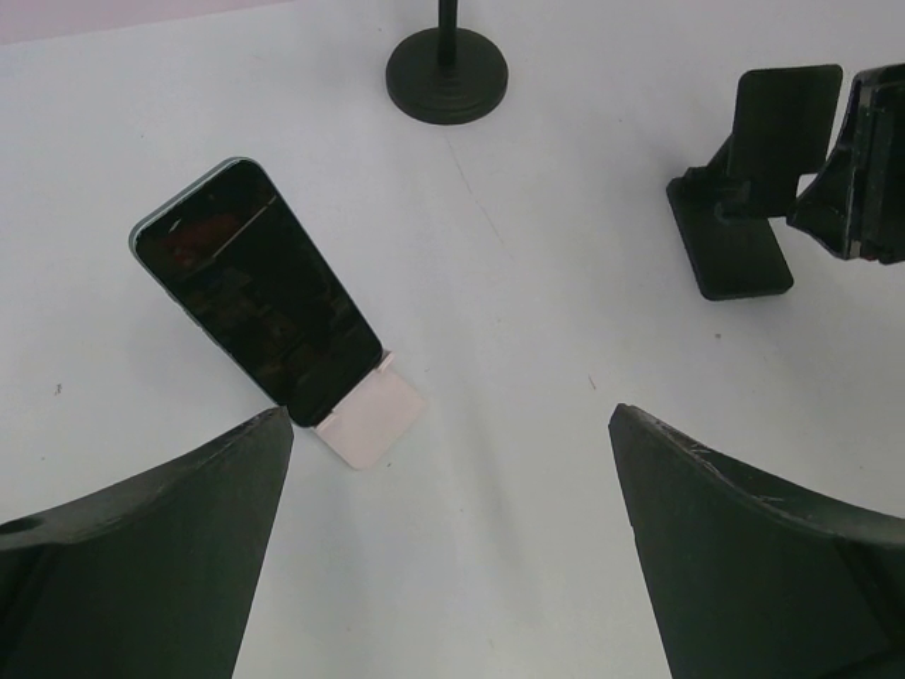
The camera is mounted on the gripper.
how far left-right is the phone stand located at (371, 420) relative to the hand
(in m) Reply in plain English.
Seen from the wrist camera, the phone stand located at (371, 420) is offset from the fingertips by 0.057 meters left.

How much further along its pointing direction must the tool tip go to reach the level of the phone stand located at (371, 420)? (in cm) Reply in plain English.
Only counting the approach direction, the phone stand located at (371, 420) is forward of the fingertip plane by 11.8 centimeters.

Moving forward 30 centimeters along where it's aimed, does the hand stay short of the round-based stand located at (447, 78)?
yes

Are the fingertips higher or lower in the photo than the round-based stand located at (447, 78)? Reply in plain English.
The fingertips are lower in the photo.

